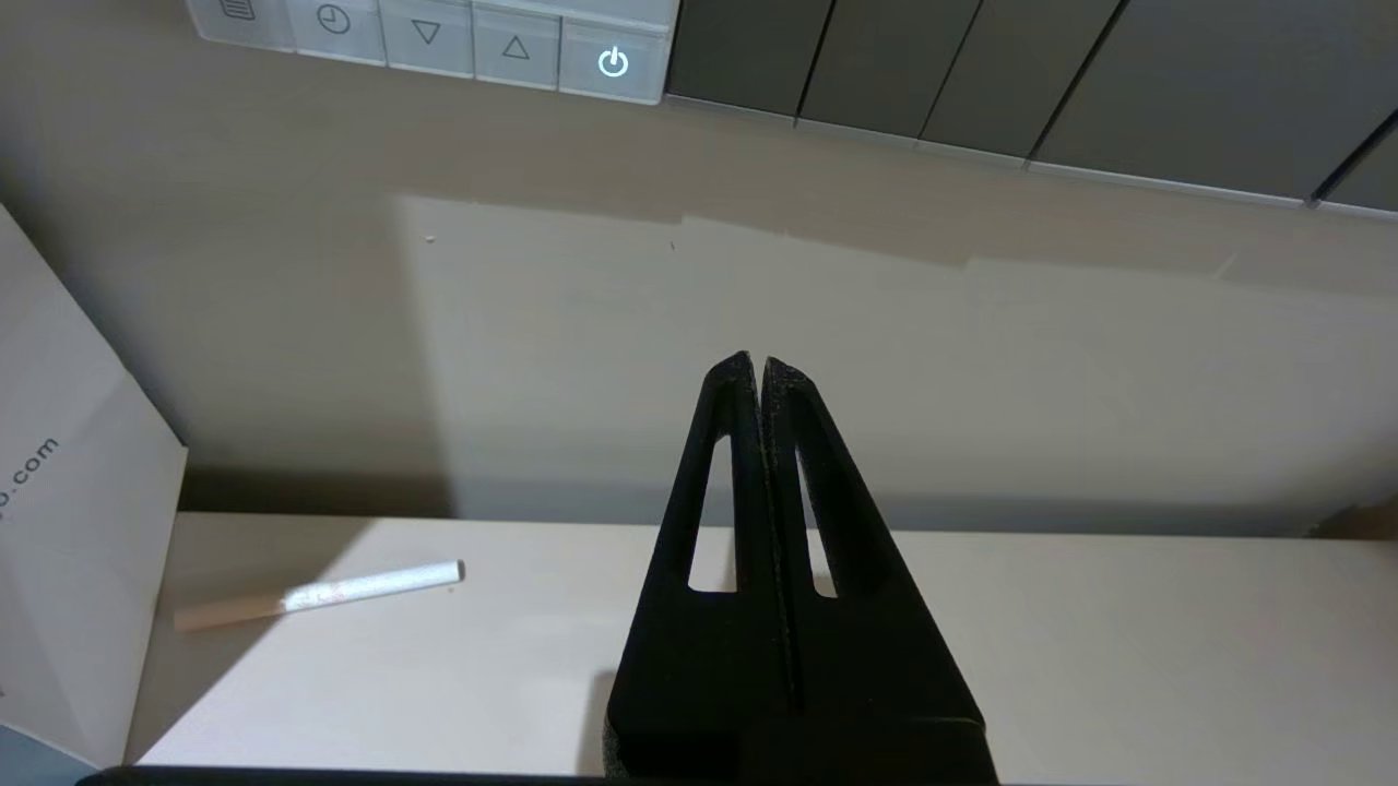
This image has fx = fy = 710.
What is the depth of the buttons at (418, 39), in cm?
13.6
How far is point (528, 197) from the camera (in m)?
0.19
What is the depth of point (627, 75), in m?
0.14
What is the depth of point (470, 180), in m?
0.18
